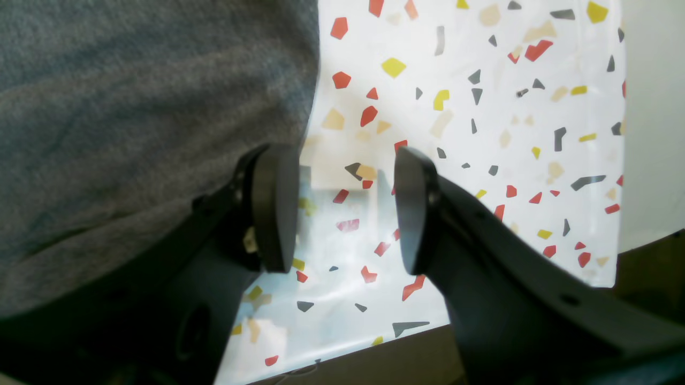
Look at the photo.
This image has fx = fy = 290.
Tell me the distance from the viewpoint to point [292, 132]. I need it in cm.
15.7 cm.
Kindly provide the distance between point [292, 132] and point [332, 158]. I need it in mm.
26 mm.
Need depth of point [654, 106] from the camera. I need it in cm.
19.5 cm.
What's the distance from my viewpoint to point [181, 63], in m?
0.143 m.
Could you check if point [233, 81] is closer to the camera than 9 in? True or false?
True.
